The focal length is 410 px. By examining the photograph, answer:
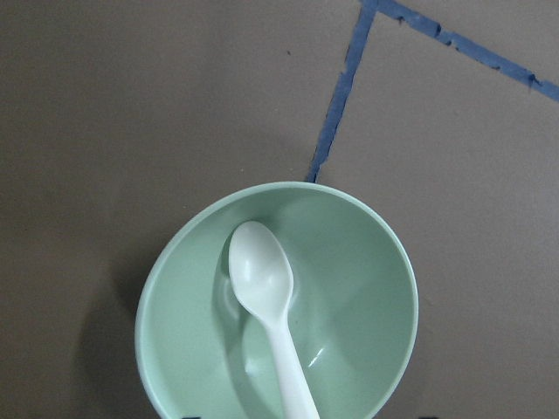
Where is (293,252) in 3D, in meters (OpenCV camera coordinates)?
(0.008, 0.024, 0.236)

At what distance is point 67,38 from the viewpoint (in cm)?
20.3

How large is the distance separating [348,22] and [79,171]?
17.4 cm

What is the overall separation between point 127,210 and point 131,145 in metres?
0.035

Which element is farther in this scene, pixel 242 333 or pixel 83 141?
pixel 242 333

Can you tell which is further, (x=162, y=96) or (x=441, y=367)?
(x=441, y=367)

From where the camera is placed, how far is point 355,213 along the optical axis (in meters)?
0.201

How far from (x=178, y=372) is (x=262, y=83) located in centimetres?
16.1

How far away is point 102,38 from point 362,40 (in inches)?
5.73

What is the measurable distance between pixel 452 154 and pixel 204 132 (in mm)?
161

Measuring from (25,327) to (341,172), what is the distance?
0.195 metres

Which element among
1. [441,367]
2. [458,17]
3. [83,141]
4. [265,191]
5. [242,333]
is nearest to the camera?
[265,191]

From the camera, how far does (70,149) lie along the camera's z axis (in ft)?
0.686

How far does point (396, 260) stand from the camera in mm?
207

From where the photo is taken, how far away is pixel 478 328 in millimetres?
289

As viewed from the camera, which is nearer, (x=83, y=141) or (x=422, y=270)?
(x=83, y=141)

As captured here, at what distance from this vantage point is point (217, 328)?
226 mm

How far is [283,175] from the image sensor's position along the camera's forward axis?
0.240 meters

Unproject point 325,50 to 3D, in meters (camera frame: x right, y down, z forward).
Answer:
(0.027, -0.095, 0.238)

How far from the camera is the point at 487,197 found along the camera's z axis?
0.279 metres

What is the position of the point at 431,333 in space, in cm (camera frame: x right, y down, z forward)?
(10.4, 8.4, 27.9)

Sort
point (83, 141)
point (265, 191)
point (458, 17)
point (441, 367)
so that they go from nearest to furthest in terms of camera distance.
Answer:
point (265, 191) < point (83, 141) < point (458, 17) < point (441, 367)

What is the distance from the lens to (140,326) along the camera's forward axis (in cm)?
17.7
